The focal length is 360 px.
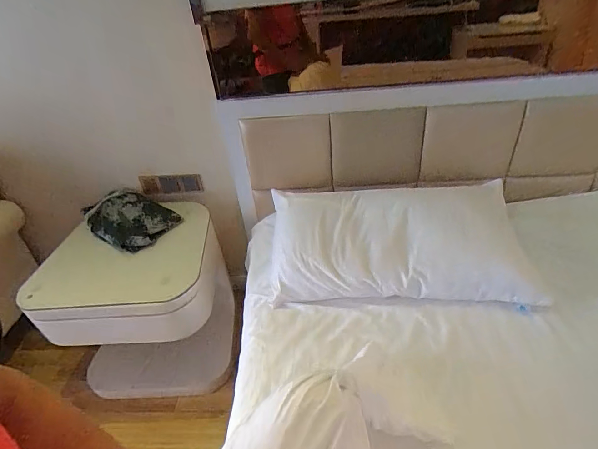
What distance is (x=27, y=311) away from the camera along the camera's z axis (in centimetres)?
113.8

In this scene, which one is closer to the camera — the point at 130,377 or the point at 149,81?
the point at 149,81

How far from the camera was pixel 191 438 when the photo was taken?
1.365 m

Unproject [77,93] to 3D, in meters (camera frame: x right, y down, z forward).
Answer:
(-0.805, -0.476, 1.306)

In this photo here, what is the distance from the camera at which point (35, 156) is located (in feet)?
4.763

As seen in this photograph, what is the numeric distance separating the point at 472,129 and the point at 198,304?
117.4cm

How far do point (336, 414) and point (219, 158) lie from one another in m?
1.076

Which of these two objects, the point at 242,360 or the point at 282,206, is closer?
the point at 242,360

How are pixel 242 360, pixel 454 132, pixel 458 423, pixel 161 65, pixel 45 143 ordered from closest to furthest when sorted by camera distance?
pixel 458 423 < pixel 242 360 < pixel 161 65 < pixel 454 132 < pixel 45 143

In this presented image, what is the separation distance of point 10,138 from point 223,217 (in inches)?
34.33

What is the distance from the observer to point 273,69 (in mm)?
1689

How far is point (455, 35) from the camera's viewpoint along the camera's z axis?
47.62 inches

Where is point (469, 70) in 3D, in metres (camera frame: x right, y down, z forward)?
(0.606, -0.548, 1.257)

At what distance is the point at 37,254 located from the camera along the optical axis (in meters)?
1.606

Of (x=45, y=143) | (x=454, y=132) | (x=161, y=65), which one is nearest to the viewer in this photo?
(x=161, y=65)

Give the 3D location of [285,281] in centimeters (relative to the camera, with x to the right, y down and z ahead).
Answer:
(-3.9, 17.1, 108.3)

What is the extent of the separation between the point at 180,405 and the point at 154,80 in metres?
1.205

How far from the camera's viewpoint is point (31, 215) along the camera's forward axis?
5.071ft

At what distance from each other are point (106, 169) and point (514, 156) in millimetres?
1593

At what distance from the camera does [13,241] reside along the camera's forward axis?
5.114ft

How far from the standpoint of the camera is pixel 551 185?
1.297 m

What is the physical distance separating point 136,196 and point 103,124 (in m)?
0.314

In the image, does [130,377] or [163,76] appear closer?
[163,76]
